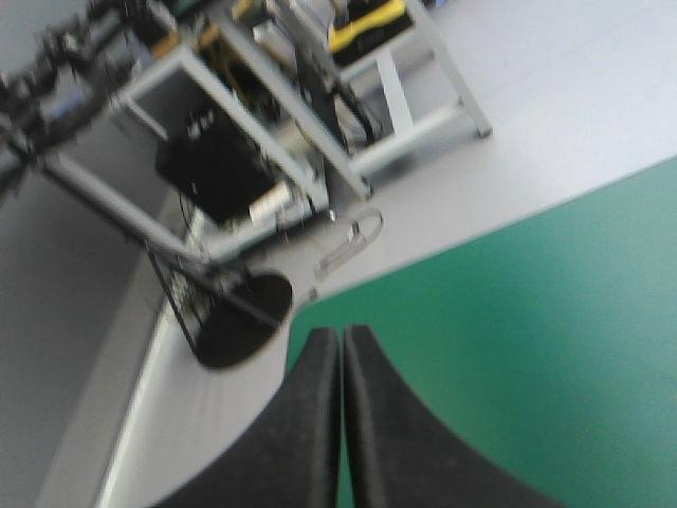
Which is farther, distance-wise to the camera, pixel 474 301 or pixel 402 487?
pixel 474 301

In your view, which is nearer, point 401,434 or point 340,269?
point 401,434

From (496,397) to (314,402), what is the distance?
45.4 cm

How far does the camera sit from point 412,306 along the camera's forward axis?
63.0 cm

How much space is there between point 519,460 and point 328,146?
1431 millimetres

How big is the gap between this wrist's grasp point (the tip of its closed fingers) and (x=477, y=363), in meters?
0.444

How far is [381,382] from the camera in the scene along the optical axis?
3.54 inches

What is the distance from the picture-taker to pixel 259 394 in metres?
1.588

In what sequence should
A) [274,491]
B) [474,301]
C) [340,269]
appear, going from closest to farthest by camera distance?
[274,491]
[474,301]
[340,269]

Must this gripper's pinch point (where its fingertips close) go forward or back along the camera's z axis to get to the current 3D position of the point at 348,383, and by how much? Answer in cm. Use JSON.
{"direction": "back", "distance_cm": 2.4}

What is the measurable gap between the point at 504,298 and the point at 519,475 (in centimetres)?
18.2

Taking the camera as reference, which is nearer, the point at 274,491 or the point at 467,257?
the point at 274,491

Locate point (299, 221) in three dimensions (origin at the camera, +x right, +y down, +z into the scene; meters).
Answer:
(-0.136, -0.025, 2.059)

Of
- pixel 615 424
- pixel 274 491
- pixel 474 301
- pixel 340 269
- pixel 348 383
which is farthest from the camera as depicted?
pixel 340 269

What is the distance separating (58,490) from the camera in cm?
175.7

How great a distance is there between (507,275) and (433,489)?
54.8 cm

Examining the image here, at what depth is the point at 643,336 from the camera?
1.481 ft

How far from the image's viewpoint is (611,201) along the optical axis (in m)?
0.563

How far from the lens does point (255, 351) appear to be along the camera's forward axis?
5.669ft

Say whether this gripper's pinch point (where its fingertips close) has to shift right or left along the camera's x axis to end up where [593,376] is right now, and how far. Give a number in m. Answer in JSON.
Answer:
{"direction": "right", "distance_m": 0.221}

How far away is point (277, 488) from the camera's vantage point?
0.062 m

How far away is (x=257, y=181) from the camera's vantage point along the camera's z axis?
211.2cm

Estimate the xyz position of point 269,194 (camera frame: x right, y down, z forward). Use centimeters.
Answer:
(-26.7, -13.8, 214.0)

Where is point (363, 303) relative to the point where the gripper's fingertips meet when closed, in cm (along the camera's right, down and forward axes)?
(3.6, 6.7, 56.4)

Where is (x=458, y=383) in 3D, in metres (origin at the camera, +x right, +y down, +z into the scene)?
(0.124, 0.155, 0.523)

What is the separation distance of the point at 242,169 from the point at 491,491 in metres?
2.072

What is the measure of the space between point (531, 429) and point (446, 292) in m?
0.190
